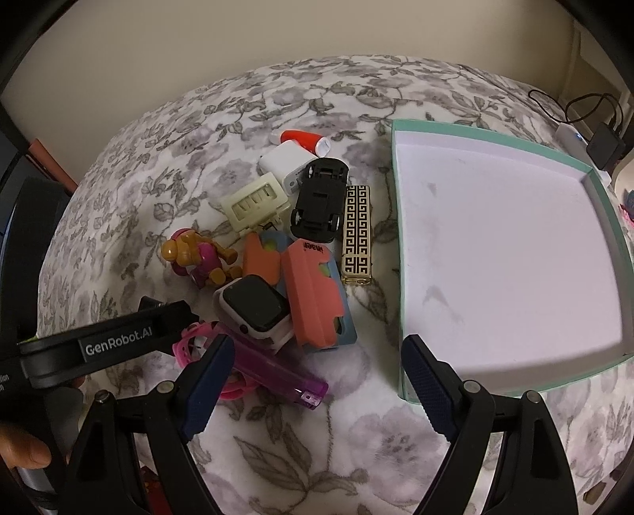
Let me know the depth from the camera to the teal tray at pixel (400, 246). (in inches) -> 5.5 in.
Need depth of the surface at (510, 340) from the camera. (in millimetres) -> 127 mm.
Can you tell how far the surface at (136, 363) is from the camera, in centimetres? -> 17.7 cm.
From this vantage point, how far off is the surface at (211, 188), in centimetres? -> 24.2 cm.
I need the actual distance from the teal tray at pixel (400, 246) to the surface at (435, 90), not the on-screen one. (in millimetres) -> 297 mm.
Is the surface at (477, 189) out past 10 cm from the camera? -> Yes.
